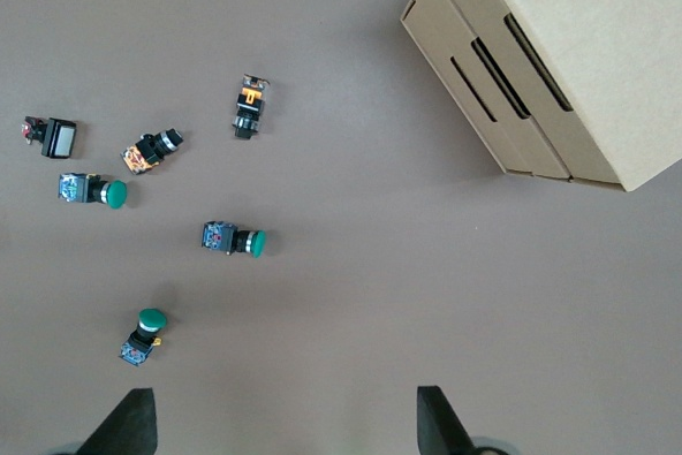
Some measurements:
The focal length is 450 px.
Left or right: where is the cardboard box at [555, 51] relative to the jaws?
right
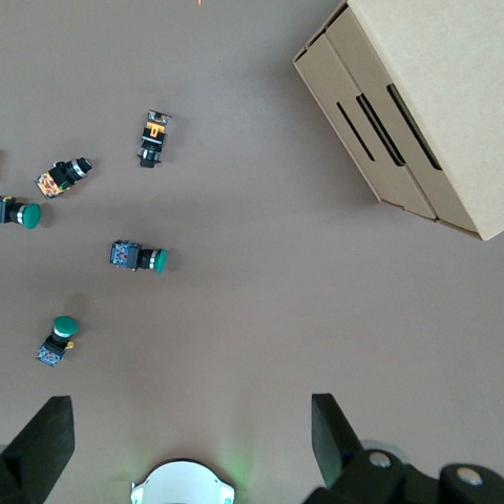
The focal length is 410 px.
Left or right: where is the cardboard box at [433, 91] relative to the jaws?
right
